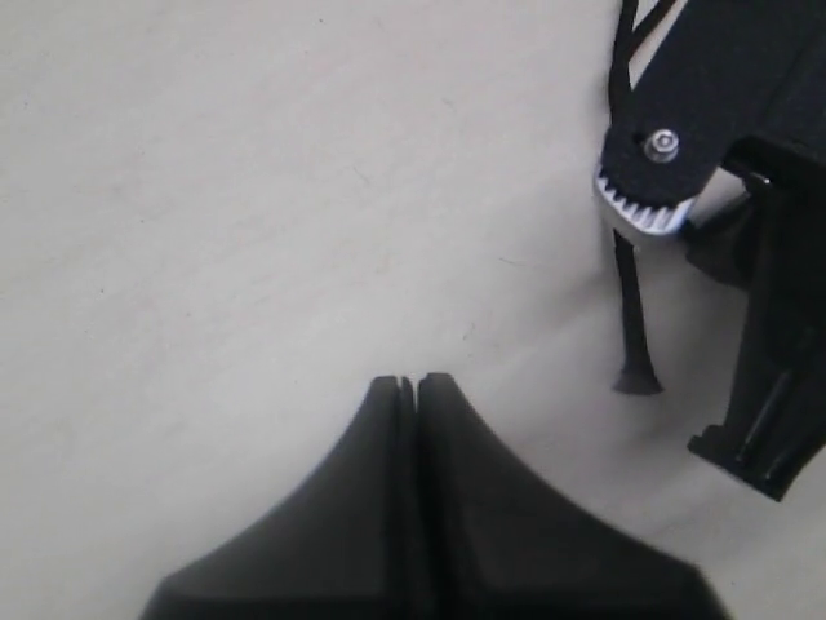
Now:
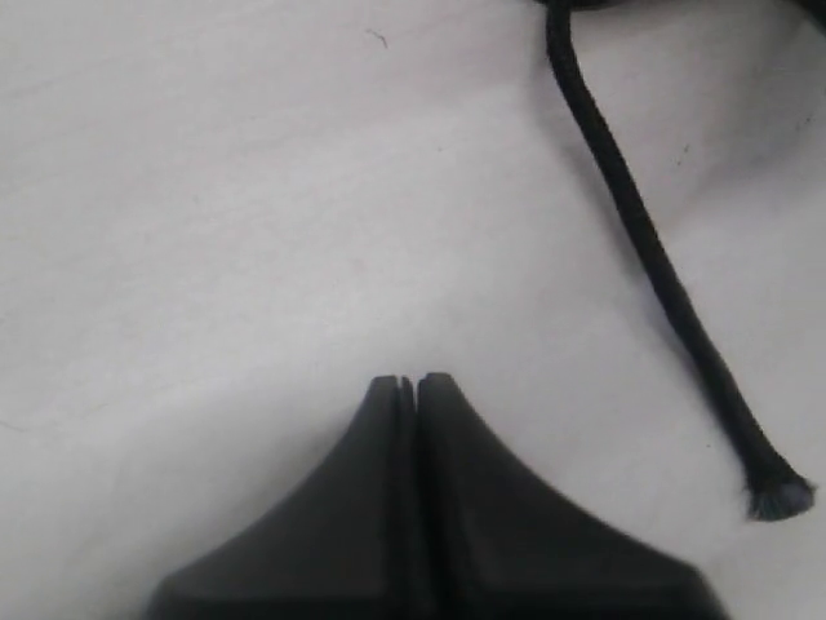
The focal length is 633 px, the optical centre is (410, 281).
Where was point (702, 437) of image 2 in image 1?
out of view
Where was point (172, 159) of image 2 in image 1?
[571, 112]
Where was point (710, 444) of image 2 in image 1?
out of view
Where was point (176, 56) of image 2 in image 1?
[560, 49]
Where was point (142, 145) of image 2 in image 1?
[553, 107]
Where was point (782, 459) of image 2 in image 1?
out of view
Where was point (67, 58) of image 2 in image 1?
[500, 62]
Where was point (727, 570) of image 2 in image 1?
out of view
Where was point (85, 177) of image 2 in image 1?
[526, 130]
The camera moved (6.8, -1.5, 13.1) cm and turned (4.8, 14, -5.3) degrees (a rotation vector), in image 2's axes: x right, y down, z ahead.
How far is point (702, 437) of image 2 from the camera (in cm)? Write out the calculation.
Match in image 1: out of view, so can't triangulate
Estimated depth ≈ 16.9 cm
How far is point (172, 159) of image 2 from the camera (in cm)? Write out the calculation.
Match in image 1: (571, 112)
Lens distortion: small
Corrected for the turn = (571, 112) rotated by (-4.8, -14, 5.3) degrees = (423, 180)
Shift in x = 423 − 172 = 251 px
Pixels from centre = 423 − 410 = 13 px
Depth = (focal length × move right − pixels from centre × move ahead) / shift = (633 × 6.8 − 13 × 13.1) / 251 = (4304.4 − 170.3) / 251 = 4134.1 / 251 = 16.5 cm
